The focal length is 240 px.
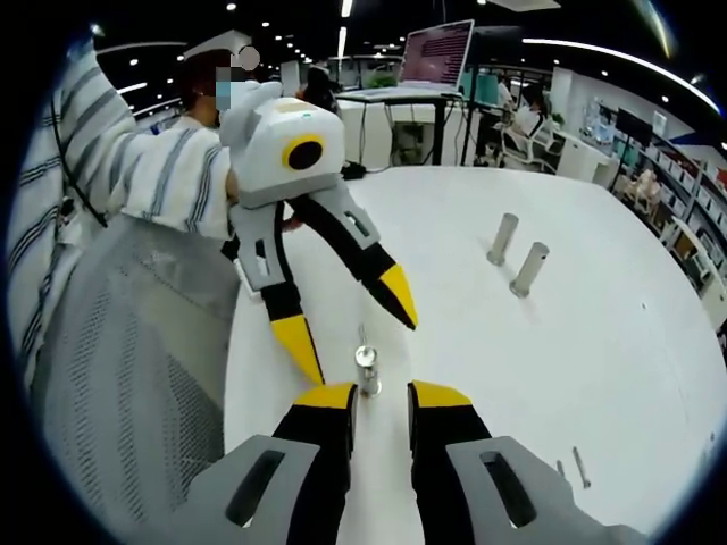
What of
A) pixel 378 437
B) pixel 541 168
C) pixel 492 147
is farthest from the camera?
pixel 541 168

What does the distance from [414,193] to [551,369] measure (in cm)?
34.1

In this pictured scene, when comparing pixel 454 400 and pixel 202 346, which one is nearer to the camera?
pixel 454 400

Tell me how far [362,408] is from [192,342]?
16.8cm

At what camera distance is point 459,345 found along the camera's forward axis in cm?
19.9

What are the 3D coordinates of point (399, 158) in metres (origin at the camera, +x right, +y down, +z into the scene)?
(0.249, -1.232, 2.266)

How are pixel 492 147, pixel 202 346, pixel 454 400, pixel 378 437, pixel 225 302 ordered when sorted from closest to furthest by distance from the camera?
pixel 454 400
pixel 378 437
pixel 202 346
pixel 225 302
pixel 492 147

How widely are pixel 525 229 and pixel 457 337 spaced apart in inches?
9.66

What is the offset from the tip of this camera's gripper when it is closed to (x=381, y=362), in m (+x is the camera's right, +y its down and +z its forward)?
(0.001, 0.009, 0.066)

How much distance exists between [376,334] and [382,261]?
0.073 m

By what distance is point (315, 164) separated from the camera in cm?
13.3

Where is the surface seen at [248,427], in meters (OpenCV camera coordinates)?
(-0.101, 0.120, 0.145)

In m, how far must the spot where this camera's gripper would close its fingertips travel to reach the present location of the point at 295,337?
0.056

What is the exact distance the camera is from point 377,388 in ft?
0.553

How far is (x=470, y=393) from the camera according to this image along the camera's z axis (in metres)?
0.168

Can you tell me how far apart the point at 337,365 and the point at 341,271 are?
0.360ft

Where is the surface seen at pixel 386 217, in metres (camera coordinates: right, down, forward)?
(0.017, -0.088, 0.344)

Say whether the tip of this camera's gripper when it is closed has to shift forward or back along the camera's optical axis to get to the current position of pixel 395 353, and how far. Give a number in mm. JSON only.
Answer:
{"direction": "forward", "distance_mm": 71}

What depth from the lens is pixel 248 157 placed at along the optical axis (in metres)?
0.110

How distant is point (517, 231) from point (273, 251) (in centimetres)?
34.5

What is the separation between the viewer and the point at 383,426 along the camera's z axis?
153 millimetres

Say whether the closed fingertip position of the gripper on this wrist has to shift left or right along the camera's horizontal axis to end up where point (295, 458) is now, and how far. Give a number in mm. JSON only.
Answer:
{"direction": "left", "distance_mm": 26}

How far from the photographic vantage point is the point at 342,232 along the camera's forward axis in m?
0.173

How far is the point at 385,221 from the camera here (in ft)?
1.098

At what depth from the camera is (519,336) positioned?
201 millimetres

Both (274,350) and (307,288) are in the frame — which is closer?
(274,350)

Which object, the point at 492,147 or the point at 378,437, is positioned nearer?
the point at 378,437
